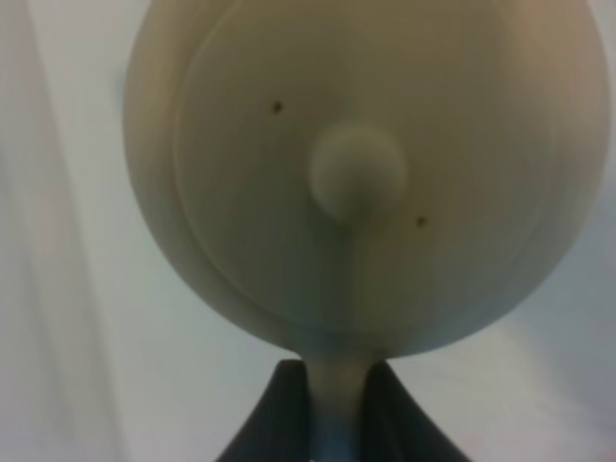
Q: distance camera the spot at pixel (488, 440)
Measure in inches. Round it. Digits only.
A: 10
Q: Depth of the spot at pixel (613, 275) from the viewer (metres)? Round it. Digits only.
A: 0.22
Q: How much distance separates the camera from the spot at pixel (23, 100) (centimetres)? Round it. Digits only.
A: 28
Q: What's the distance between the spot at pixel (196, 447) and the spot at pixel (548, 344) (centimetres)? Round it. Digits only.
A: 17
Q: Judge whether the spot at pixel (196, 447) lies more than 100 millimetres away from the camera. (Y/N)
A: Y.
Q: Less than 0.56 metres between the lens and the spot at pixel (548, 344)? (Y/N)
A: Y.
